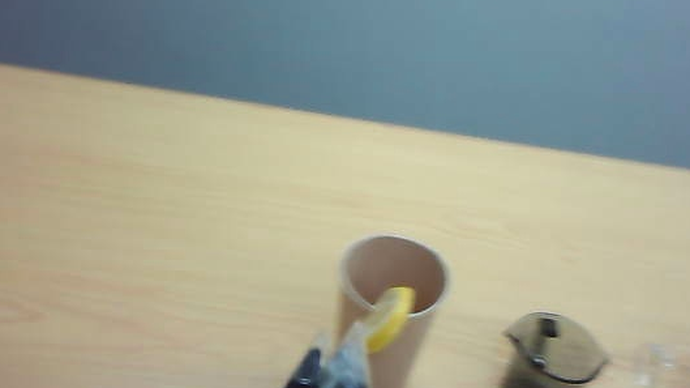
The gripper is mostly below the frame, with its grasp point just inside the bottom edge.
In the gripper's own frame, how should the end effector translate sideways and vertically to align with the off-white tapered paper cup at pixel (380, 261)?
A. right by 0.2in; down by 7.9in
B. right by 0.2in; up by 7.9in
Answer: A
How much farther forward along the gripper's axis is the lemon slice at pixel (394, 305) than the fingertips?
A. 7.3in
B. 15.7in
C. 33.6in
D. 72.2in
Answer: A
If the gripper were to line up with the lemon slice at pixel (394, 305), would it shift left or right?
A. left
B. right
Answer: B
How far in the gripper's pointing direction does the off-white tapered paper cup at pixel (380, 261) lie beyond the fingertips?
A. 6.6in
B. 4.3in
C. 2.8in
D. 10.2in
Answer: D
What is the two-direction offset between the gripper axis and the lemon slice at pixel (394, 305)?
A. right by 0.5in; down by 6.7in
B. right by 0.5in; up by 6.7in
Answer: A
